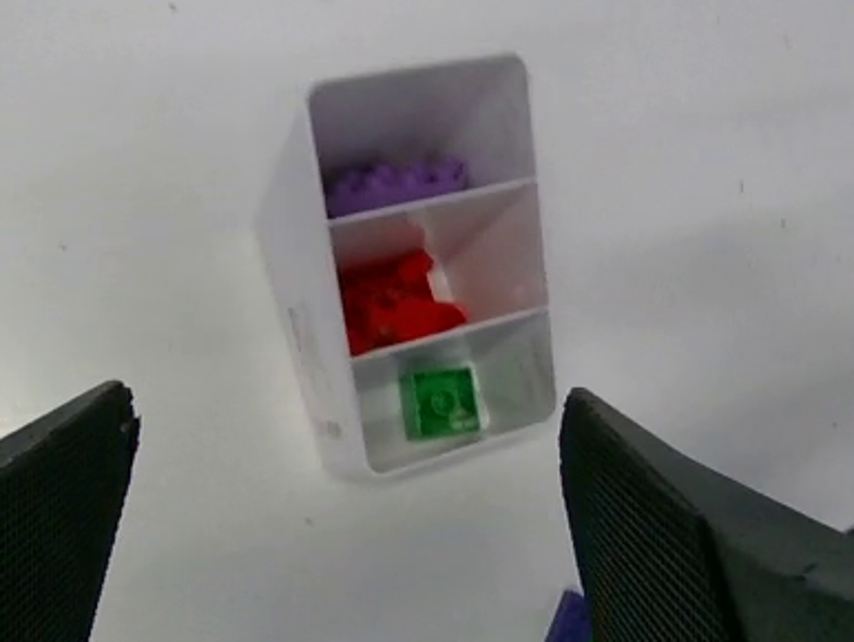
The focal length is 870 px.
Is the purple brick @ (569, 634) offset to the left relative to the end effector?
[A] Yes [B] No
[B]
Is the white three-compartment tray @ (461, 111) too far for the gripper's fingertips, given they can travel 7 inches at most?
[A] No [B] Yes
[B]
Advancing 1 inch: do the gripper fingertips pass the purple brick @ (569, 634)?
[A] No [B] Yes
[A]
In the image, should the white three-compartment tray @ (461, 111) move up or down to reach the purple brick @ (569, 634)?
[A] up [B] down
[B]
